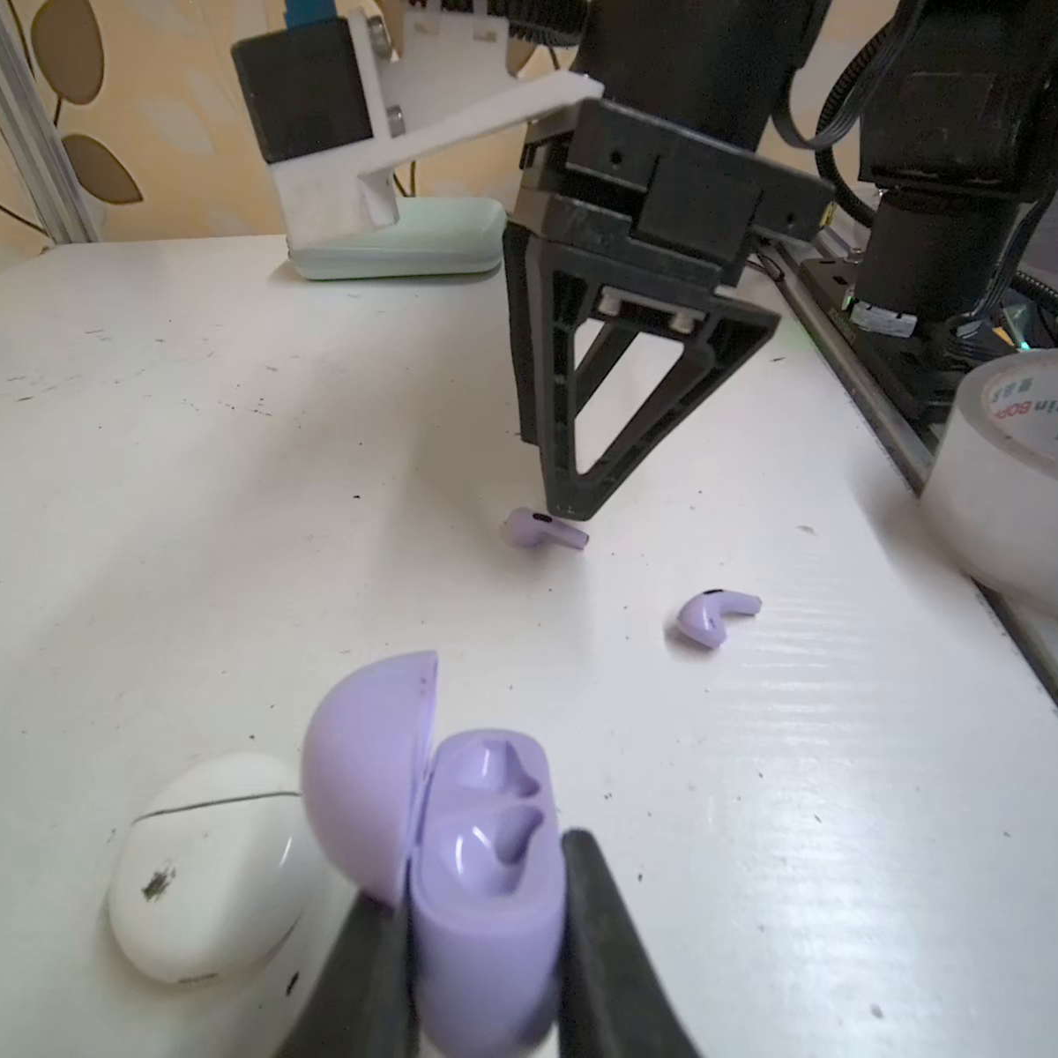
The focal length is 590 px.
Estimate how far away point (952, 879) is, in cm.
14.4
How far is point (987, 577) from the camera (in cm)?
20.7
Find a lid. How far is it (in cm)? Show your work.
Position in the image: (370, 729)
Edges: (302, 764), (424, 780)
Apparent size = √((424 - 302)² + (780 - 764)²) = 123 px
True size ≈ 1.8 cm
Distance = focal length × true size / apparent size = 590 × 1.8 / 123 = 8.6 cm
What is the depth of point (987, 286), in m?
0.304
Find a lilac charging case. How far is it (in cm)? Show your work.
Position in the image: (452, 828)
Edges: (375, 897), (553, 798)
Apparent size = √((553 - 375)² + (897 - 798)²) = 204 px
True size ≈ 2.6 cm
Distance = focal length × true size / apparent size = 590 × 2.6 / 204 = 7.5 cm
